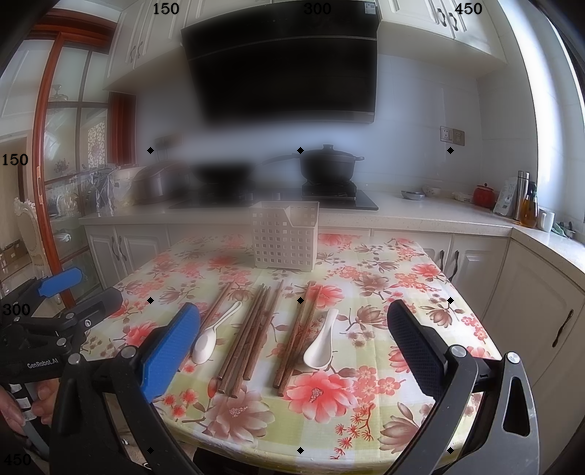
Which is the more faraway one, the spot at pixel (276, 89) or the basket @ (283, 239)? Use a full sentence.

Of the two, the spot at pixel (276, 89) and the basket @ (283, 239), the farther is the spot at pixel (276, 89).

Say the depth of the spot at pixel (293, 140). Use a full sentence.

From the look of it, the spot at pixel (293, 140) is 114.7 centimetres from the camera.

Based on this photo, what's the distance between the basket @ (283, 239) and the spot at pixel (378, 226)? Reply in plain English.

Straight-line distance, the basket @ (283, 239) to the spot at pixel (378, 226): 30.5 centimetres.

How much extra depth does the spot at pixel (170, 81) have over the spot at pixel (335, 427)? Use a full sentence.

The difference in camera distance, the spot at pixel (170, 81) minus the spot at pixel (335, 427), is 91.5 centimetres.

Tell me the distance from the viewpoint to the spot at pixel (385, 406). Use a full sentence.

In this image, the depth of the spot at pixel (385, 406) is roughly 19.4 centimetres.

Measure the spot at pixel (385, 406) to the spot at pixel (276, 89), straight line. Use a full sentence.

The segment joining the spot at pixel (385, 406) and the spot at pixel (276, 89) has a length of 117.9 centimetres.

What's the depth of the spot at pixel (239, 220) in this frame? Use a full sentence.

Seen from the camera, the spot at pixel (239, 220) lies at a depth of 69.8 centimetres.

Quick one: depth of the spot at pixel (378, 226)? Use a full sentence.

The camera sees the spot at pixel (378, 226) at a depth of 63.2 centimetres.

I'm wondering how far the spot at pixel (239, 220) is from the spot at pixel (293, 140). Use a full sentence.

From the spot at pixel (293, 140) to the spot at pixel (239, 220) it is 68.3 centimetres.

